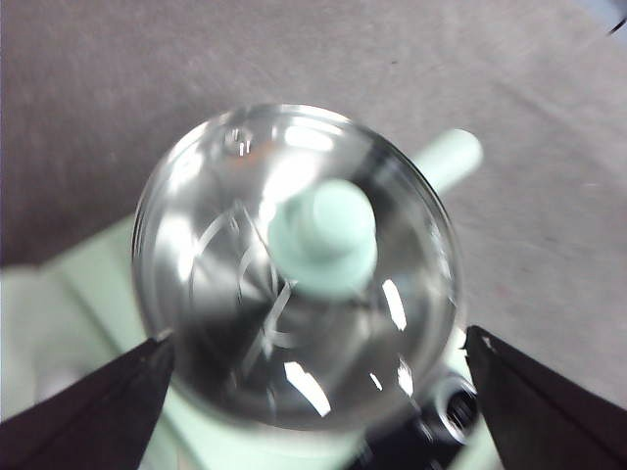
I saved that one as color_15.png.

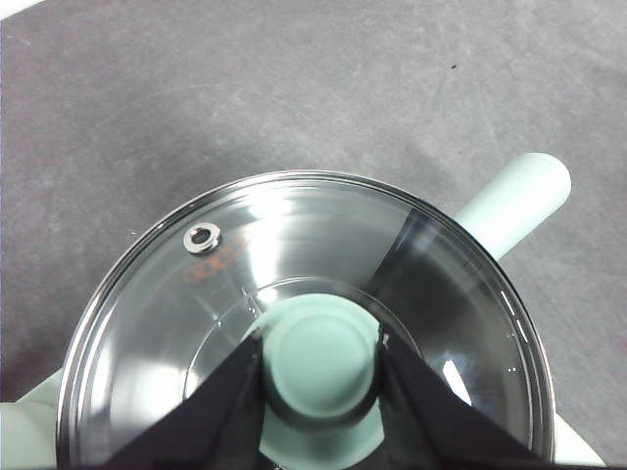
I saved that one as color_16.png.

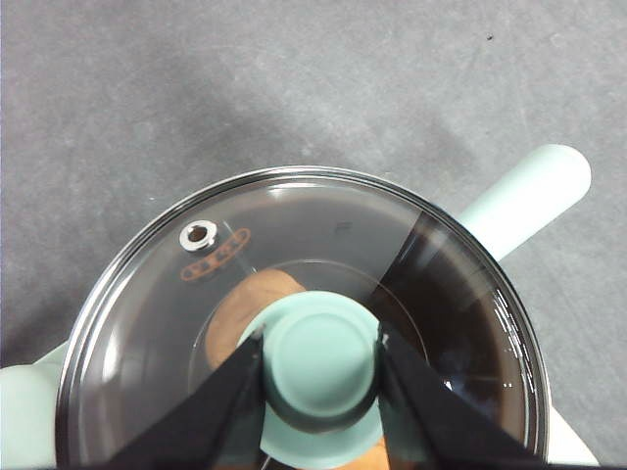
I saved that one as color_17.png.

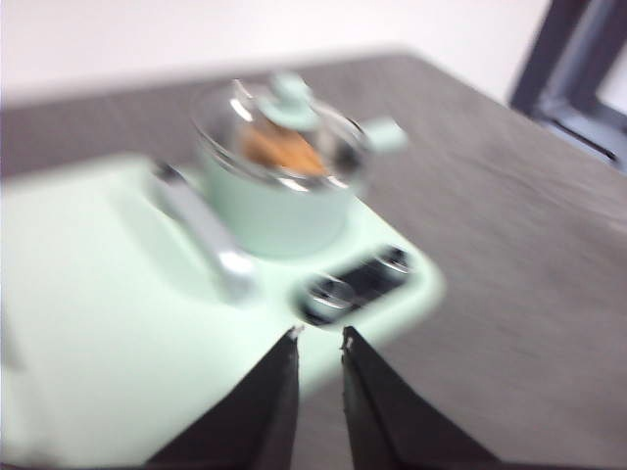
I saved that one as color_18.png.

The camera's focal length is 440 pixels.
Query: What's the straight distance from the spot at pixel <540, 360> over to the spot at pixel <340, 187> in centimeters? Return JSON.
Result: {"answer_cm": 27.4}
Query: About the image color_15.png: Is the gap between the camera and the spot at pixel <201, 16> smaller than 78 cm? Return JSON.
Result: {"answer": true}
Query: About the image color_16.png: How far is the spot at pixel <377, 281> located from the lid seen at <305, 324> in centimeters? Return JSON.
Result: {"answer_cm": 6.8}
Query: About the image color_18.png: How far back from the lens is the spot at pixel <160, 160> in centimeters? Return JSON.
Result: {"answer_cm": 58.6}
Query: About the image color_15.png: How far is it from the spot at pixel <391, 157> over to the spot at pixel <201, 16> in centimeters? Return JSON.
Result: {"answer_cm": 28.8}
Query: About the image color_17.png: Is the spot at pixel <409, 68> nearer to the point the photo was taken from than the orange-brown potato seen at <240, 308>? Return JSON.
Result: {"answer": false}
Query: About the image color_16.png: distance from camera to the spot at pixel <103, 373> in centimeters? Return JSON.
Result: {"answer_cm": 14.2}
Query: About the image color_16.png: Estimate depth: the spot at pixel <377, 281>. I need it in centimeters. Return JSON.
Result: {"answer_cm": 17.0}
